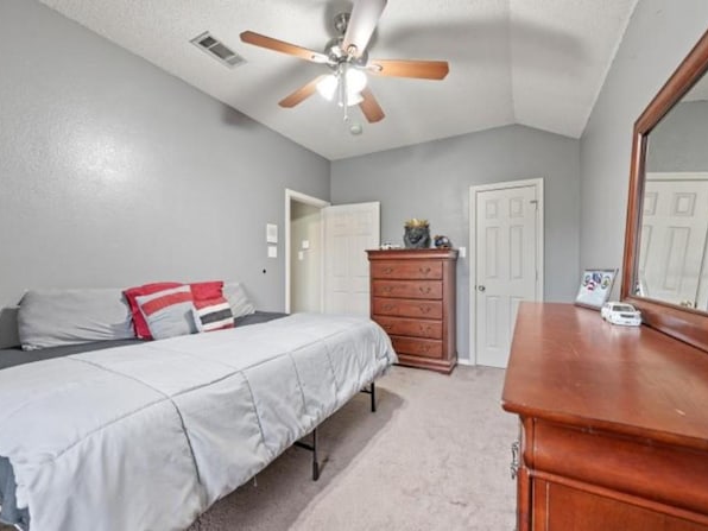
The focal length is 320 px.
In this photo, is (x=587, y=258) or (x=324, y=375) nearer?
(x=324, y=375)

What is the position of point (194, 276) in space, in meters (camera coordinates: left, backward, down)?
(1.38, -2.76, 0.09)

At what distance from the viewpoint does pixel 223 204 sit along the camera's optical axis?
303cm

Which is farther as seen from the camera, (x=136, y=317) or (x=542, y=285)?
(x=542, y=285)

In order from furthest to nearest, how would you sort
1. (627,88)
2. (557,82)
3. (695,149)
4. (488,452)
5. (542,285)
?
(542,285) > (557,82) > (488,452) > (627,88) > (695,149)

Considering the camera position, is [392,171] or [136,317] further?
[392,171]

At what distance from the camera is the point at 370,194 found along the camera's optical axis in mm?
4368

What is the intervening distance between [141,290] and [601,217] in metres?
3.18

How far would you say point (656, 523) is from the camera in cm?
48

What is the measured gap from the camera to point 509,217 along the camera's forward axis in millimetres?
3563

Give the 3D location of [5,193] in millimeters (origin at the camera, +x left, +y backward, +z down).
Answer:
(1925, -1759, -400)

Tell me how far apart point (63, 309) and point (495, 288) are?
3.74 meters

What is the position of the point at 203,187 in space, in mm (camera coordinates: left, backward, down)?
(1336, -2839, -698)

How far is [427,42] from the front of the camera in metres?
2.21

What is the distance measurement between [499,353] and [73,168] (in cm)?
411

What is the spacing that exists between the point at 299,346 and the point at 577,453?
51.2 inches

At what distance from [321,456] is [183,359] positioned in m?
1.15

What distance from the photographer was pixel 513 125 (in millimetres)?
3547

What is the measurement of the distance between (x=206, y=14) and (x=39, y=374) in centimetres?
215

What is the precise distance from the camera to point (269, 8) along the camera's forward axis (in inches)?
76.9

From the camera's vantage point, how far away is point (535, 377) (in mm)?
651

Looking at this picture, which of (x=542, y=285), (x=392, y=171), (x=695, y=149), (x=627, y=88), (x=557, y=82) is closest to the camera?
(x=695, y=149)

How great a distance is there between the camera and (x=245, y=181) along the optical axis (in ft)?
10.6
